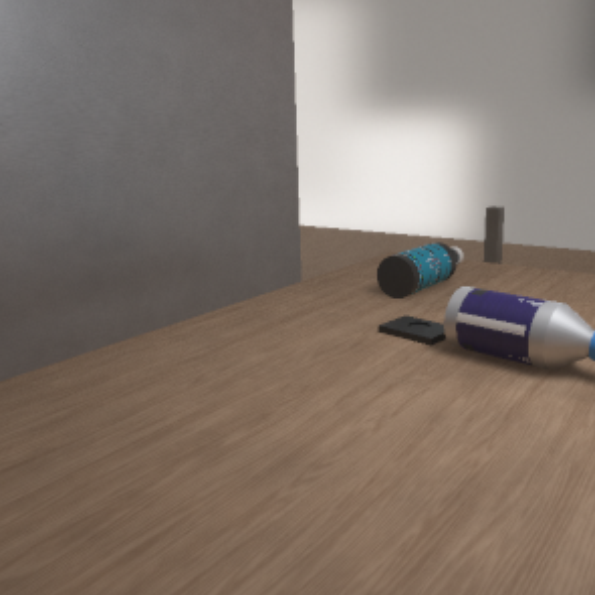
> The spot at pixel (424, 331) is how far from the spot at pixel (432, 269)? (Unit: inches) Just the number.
8.3
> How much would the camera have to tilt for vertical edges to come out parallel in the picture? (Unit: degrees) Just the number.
15
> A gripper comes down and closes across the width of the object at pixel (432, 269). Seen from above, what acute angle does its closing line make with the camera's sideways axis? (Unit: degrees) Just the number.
41
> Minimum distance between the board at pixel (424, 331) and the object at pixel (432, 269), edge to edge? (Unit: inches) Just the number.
3.8
